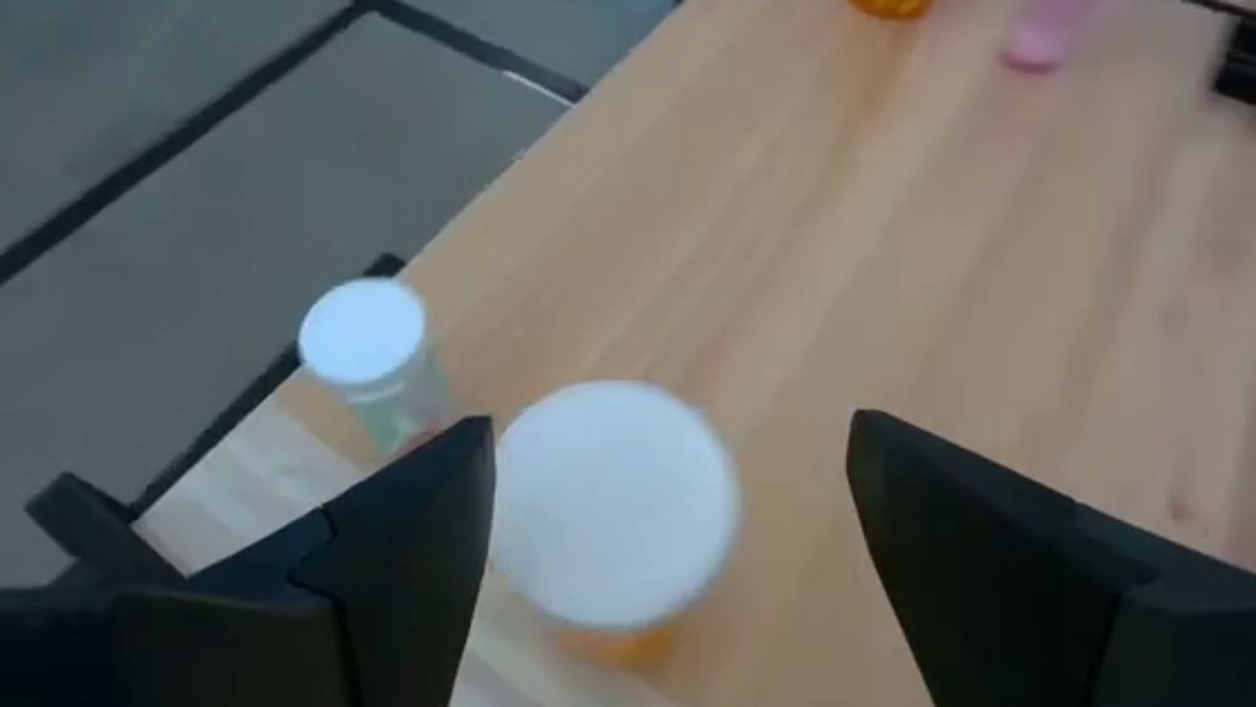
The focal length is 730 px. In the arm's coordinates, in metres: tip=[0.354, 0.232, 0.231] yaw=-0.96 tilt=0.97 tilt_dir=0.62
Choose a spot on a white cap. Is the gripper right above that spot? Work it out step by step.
White cap: pixel (620, 496)
Where the gripper would land: (663, 498)
Gap right in the picture ≈ -0.007 m
Gap up in the picture ≈ 0.000 m
Picture right, in the arm's axes = (cos(yaw), sin(yaw)) = (cos(-0.96), sin(-0.96)) = (0.574, -0.819)
Picture up, in the arm's axes = (-sin(yaw), cos(yaw)) = (0.819, 0.574)
Move = gap right * picture right + gap up * picture up = -0.007 * (0.574, -0.819) + 0.000 * (0.819, 0.574) = (-0.004, 0.006) m
New position = tip + move = (0.354, 0.232) + (-0.004, 0.006) = (0.350, 0.238) m
Length of the move = sqrt((-0.004)^2 + 0.006^2) = 0.007 m
Lined up (within 0.02 m)? 0.007 < 0.02, so yes
